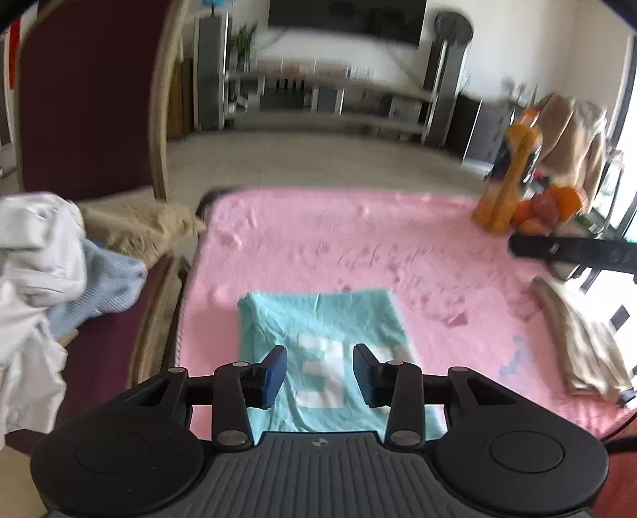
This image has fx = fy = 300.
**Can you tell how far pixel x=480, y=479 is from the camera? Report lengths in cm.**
Around 4.2 centimetres.

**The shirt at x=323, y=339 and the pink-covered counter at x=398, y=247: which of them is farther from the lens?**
the pink-covered counter

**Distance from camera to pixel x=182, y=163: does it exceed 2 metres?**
nope

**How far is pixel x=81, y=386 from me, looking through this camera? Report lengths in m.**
Pixel x=81, y=386 sits about 0.194 metres away.

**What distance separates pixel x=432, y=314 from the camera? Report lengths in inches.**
15.0 inches.

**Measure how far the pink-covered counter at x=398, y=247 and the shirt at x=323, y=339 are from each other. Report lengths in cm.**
Roughly 24.1 centimetres.

